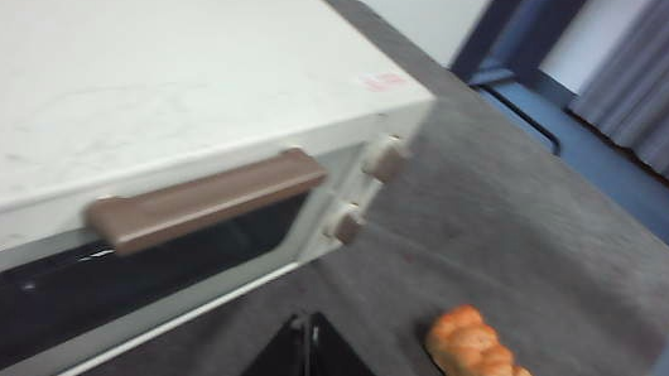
A vertical line starts at the photo's centre and slides sideways. To reach a side edge without ever crossing the handle, which way should it slide, left or right?
right
From the camera's view, to which side is the gripper displaced from the handle, right or left?
right
